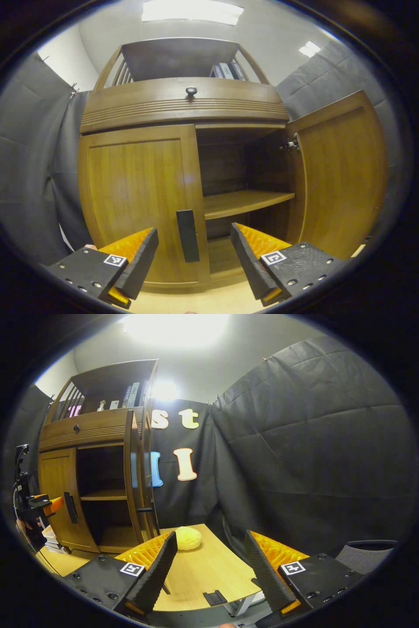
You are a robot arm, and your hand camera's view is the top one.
Operator: Depth reading at the handle near <188, 235>?
Robot: roughly 0.241 m
Operator: Say the depth of the shoe cabinet near <184, 104>.
Robot: roughly 0.300 m
Operator: Of the two, the surface at <225, 179> and the surface at <188, 245>, which is closest to the camera?
Robot: the surface at <188, 245>
Operator: Determine whether the surface at <257, 72> is positioned farther from the camera than the surface at <168, 61>.
Robot: no
Operator: Please compare the surface at <276, 210> and the surface at <127, 157> and say which is nearer to the camera.
Robot: the surface at <127, 157>
Operator: What's the range from the camera to the surface at <239, 133>?
Robot: roughly 0.419 m
Operator: How far is it from the surface at <276, 210> over to the surface at <168, 61>?
Robot: roughly 0.973 m
